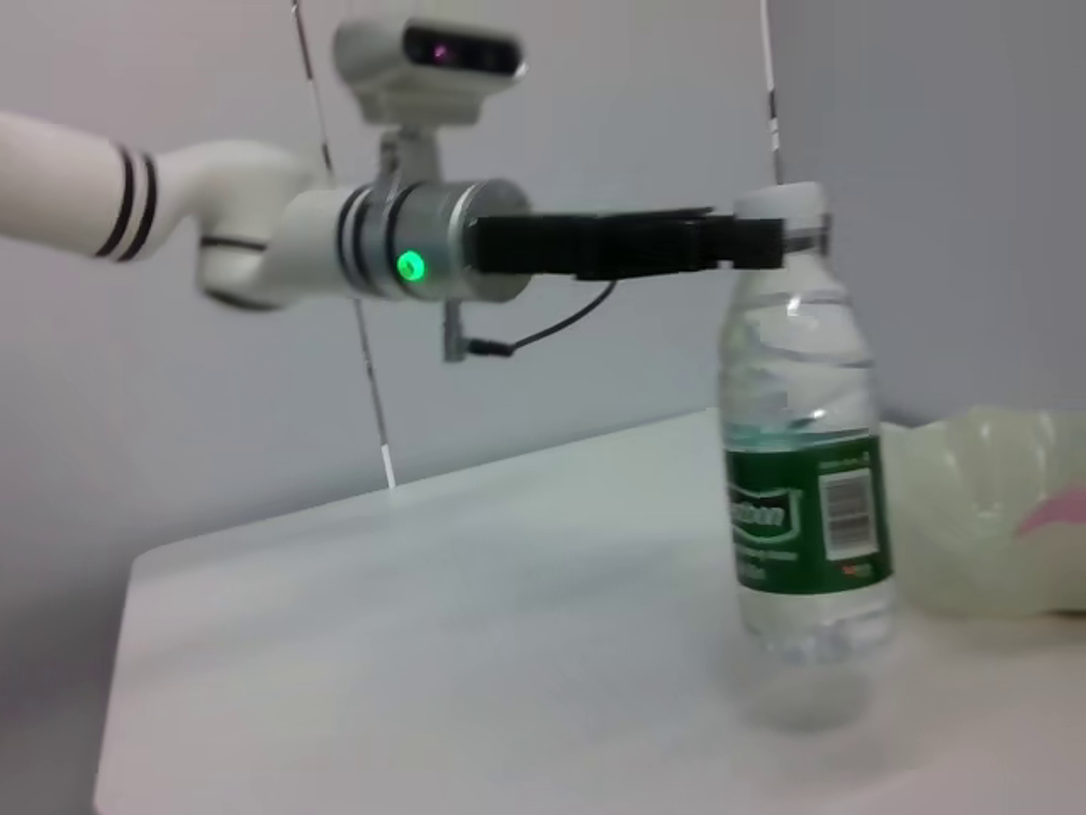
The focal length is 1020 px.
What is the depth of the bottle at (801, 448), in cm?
38.2
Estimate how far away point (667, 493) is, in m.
0.763
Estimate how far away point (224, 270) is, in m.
0.541
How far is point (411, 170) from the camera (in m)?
0.491
